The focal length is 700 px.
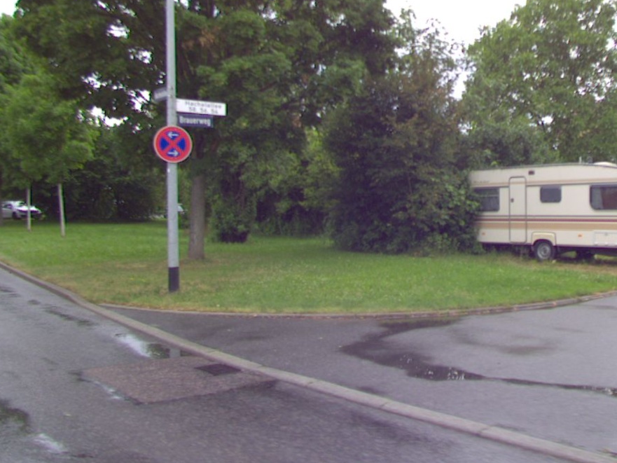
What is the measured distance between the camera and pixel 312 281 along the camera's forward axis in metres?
12.6

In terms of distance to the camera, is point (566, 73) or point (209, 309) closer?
point (209, 309)

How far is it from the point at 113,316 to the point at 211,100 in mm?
5118

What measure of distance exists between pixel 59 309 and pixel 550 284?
8.25 m

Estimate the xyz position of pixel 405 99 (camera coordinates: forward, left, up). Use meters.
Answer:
(18.46, -2.59, 3.43)

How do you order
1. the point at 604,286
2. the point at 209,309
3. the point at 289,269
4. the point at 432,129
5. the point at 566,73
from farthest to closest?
the point at 566,73, the point at 432,129, the point at 289,269, the point at 604,286, the point at 209,309

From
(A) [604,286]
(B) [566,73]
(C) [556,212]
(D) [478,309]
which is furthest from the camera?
(B) [566,73]

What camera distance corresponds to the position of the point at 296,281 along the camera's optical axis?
12.7 meters

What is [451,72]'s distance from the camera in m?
18.3

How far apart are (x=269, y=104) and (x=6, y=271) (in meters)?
9.00

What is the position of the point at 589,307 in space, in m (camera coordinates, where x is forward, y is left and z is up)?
(9.91, -4.16, -1.12)

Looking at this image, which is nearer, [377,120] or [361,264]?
[361,264]

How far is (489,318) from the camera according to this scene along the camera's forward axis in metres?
10.2

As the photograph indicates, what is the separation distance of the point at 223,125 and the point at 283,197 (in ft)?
62.2

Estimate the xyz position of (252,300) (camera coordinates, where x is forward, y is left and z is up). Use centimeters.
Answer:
(1101, 80, -101)

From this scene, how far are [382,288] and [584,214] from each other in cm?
681

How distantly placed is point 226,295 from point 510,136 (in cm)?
1130

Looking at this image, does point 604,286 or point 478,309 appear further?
point 604,286

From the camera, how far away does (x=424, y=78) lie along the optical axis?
17937 millimetres

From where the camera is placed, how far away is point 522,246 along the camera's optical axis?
17707 millimetres

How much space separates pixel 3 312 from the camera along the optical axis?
1196 cm

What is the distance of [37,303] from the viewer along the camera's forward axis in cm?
1280

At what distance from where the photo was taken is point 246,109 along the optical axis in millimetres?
13696
